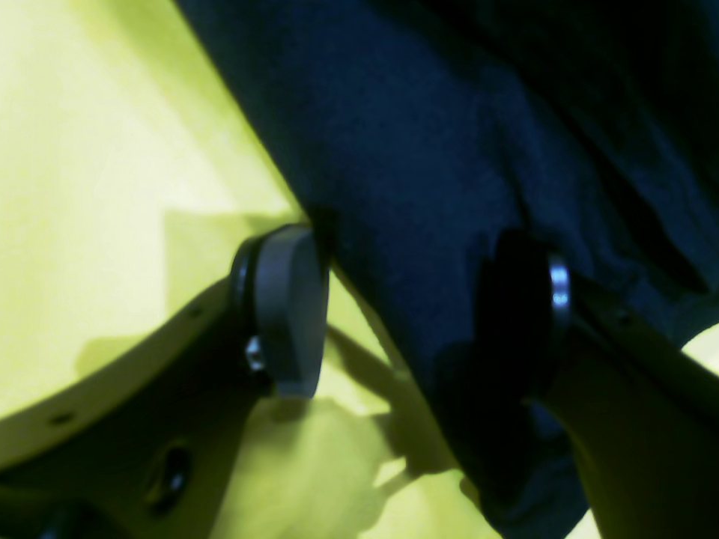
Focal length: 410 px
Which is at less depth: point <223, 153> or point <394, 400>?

point <223, 153>

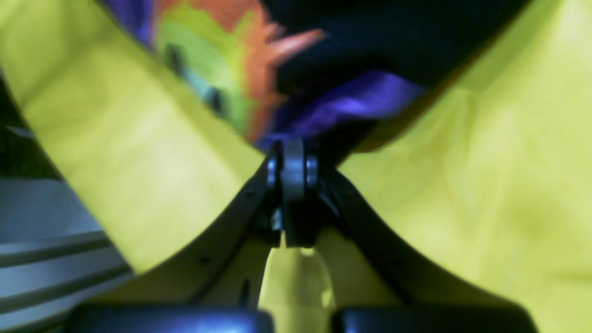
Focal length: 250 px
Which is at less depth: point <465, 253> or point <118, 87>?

point <465, 253>

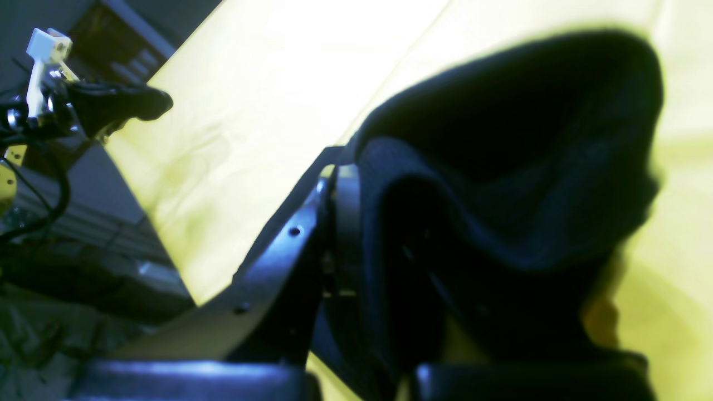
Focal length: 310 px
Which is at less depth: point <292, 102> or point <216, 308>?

point <216, 308>

